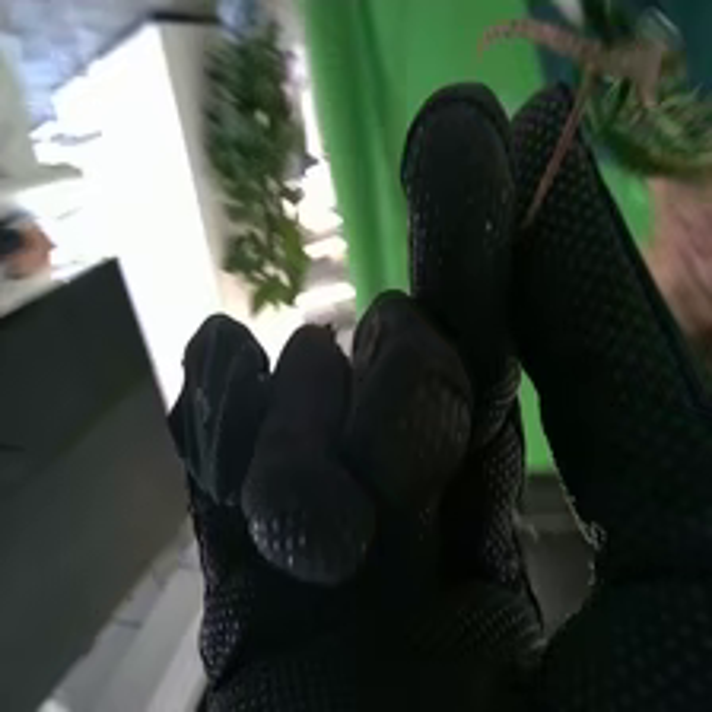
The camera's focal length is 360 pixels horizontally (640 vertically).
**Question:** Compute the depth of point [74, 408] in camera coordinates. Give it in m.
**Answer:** 0.667

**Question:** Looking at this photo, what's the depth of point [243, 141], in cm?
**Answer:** 244.5

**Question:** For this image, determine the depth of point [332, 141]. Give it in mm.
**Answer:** 1388

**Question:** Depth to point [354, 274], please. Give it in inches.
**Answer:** 58.3

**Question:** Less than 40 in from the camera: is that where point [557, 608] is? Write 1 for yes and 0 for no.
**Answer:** 0

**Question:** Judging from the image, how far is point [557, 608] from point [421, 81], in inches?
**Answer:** 79.4

